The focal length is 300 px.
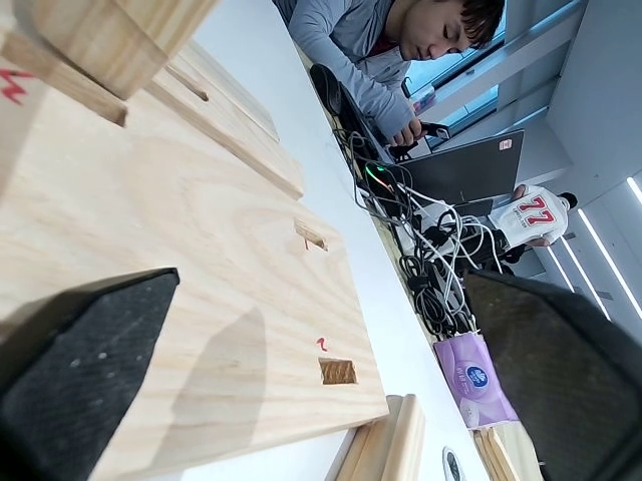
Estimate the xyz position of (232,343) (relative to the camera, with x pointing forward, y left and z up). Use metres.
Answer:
(0.119, 0.035, -0.034)

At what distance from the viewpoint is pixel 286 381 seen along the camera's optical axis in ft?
0.442

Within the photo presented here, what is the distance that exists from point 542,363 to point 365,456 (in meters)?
0.132

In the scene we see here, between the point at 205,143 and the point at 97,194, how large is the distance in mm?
79

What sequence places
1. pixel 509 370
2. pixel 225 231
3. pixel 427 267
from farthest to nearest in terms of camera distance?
pixel 427 267
pixel 225 231
pixel 509 370

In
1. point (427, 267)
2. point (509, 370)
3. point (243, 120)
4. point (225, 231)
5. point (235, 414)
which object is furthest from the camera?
point (427, 267)

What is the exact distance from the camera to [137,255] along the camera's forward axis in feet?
0.345

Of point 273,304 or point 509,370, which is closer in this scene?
point 509,370

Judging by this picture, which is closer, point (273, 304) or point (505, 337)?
point (505, 337)

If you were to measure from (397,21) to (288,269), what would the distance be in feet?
3.328

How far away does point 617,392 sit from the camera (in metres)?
0.047

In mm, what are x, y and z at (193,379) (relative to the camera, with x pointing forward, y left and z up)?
(101, 42, -40)

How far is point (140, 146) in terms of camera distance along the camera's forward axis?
0.416ft

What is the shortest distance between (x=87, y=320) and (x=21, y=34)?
113 mm

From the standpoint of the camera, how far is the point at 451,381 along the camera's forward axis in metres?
0.466

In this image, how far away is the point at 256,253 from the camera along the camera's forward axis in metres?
0.160

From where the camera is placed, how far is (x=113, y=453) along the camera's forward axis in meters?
0.077

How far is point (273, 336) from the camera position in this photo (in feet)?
0.463

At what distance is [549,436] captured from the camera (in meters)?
0.062

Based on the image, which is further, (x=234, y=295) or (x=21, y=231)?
(x=234, y=295)

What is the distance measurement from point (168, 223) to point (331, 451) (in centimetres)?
13.8

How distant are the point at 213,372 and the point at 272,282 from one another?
6.1cm

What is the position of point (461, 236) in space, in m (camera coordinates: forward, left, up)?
(0.682, -0.315, 0.047)
